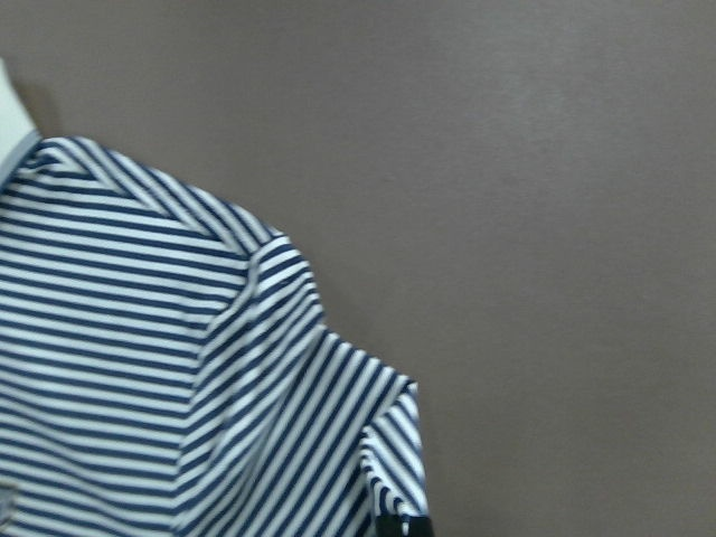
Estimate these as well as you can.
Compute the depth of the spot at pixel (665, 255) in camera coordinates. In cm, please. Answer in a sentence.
Measured from the camera, the spot at pixel (665, 255) is 20 centimeters away.
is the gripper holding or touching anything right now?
it might be touching the edge of the cloth at the bottom, but it's hard to tell from this view.
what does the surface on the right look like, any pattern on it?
plain greyish brown, no clear pattern
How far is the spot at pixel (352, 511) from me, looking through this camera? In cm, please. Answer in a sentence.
The estimated depth of the spot at pixel (352, 511) from the camera is 18 centimeters.
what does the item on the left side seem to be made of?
soft fabric
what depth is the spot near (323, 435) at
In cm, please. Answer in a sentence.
Seen from the camera, the spot near (323, 435) lies at a depth of 19 centimeters.
